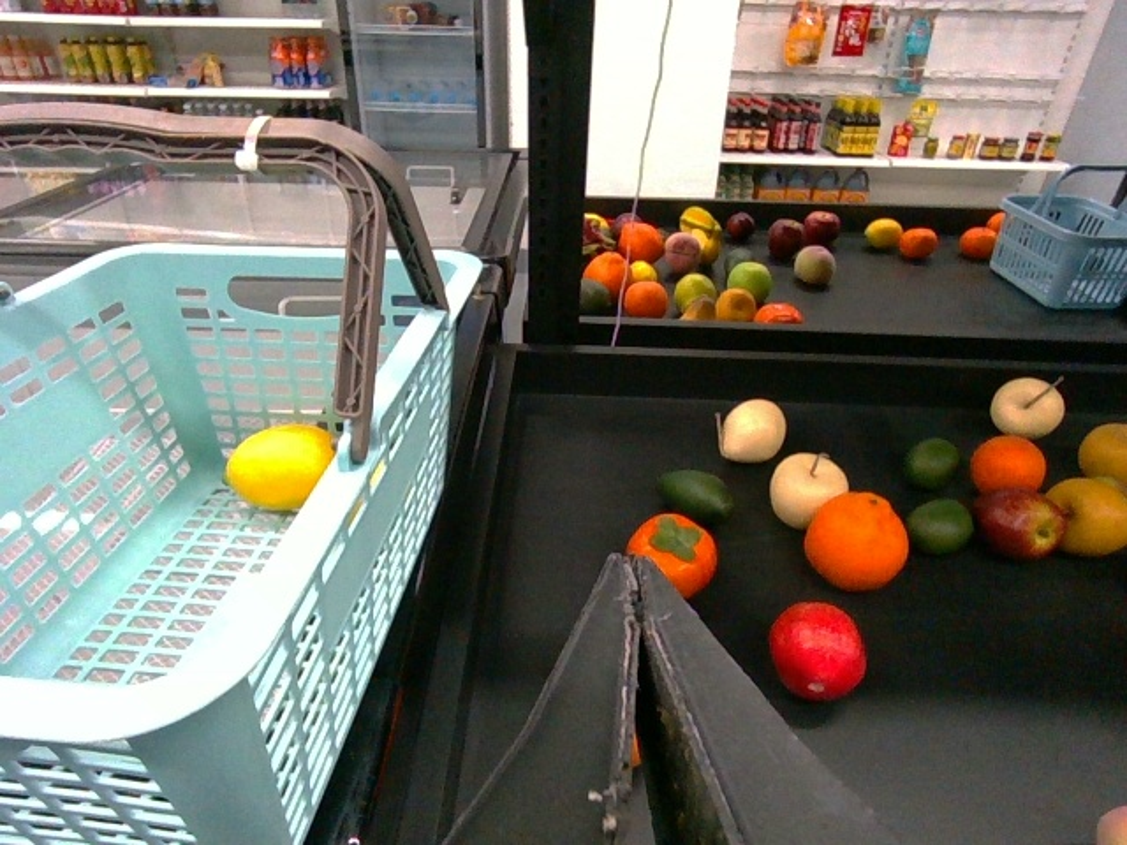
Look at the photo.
Laying a cloth over one half of the frame, right or left, which half leaves the part of the pale teal basket at [212, 705] uncovered? Answer: right
If a scanner read this picture from top to bottom, which of the persimmon or the brown handle would get scanned first? Answer: the brown handle
In a Ken Burns effect going from the orange at [856, 539] to the persimmon, does the view drift left or right? Answer: left
In standard image coordinates, is the x value of the red fruit at [817, 650] less than half the image width? Answer: no
In this frame rotated by 180 degrees, is the brown handle to the left or right of the red fruit at [817, 650]? Answer: right
If you kept only the pixel columns with index below width / 2, would the brown handle still be visible? Answer: yes
